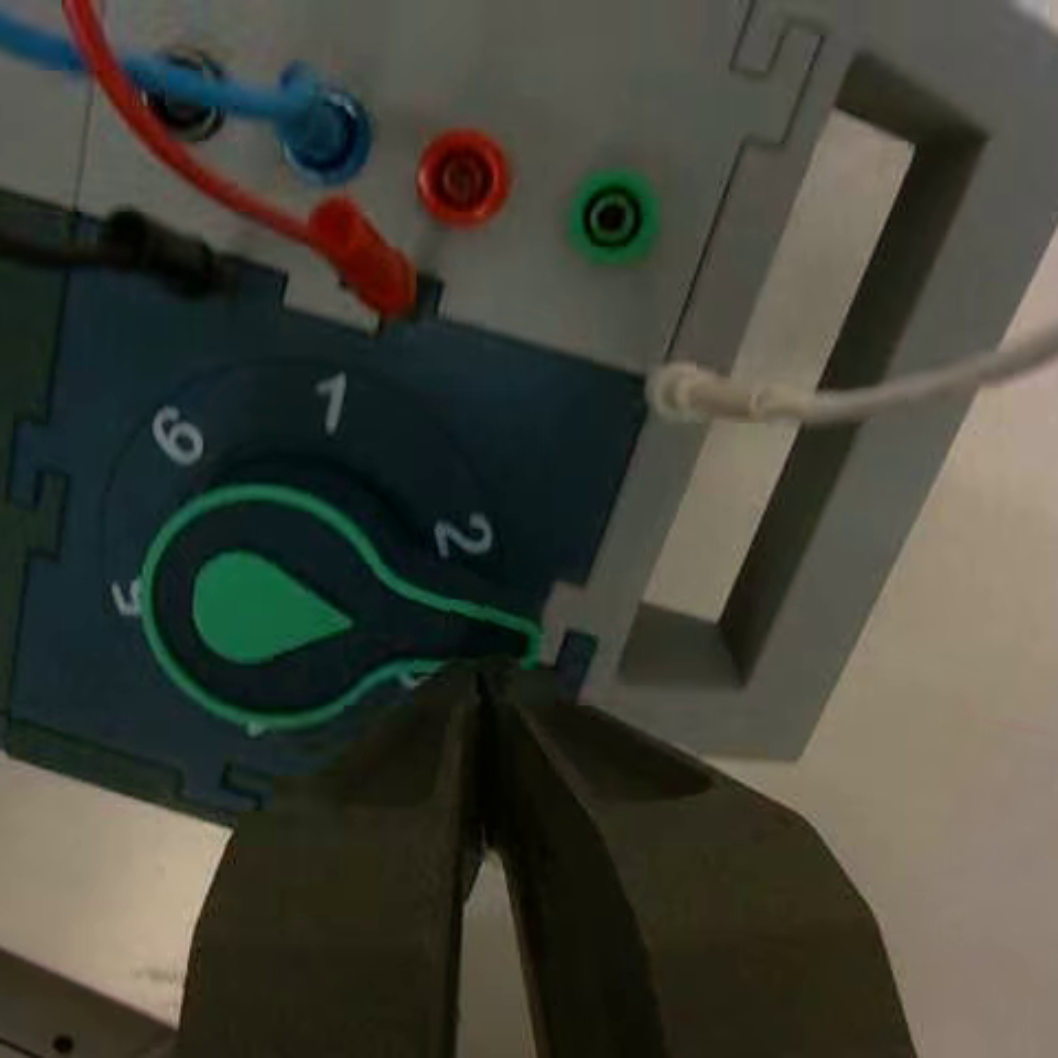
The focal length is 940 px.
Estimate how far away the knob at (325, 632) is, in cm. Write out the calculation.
True size ≈ 3.7 cm
Edges: (273, 727), (382, 533)
Size in pixels = sqrt((382 - 273)^2 + (727 - 533)^2) = 223 px
Distance = focal length * true size / size in pixels = 940 * 3.7 / 223 = 15.6 cm
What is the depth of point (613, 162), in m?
0.139
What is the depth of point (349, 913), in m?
0.071
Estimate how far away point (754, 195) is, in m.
0.138
